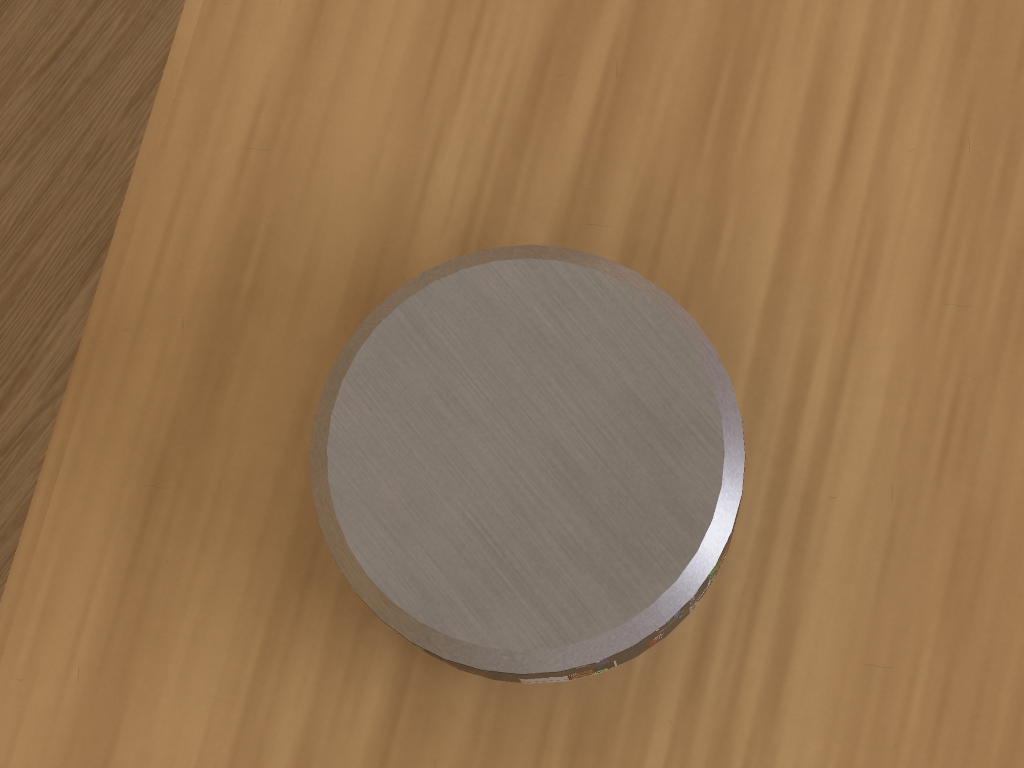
Between point 0,578 and the can near 529,463, the one that comes first in depth is the can near 529,463.
Between point 573,459 and point 11,437, the one that comes first in depth is point 573,459.
In camera coordinates, point 875,192 has a depth of 0.423 metres.
